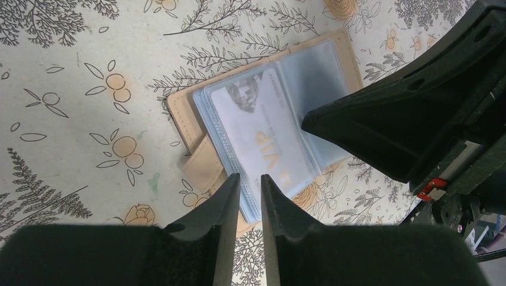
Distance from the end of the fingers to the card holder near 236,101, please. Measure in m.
Approximately 0.051 metres
